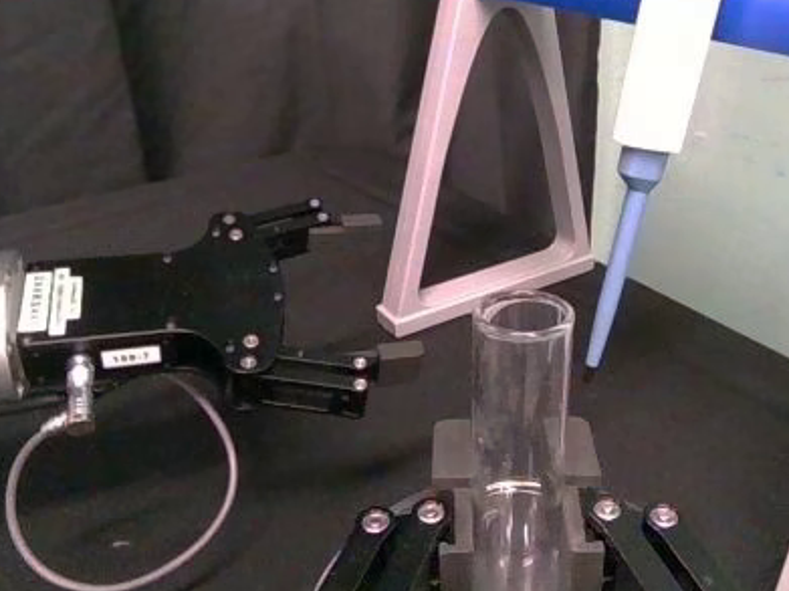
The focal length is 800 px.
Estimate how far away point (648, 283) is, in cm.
101.3
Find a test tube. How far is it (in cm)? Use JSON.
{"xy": [513, 376], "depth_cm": 13.9}
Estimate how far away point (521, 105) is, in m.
0.94
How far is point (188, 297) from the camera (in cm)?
31.1
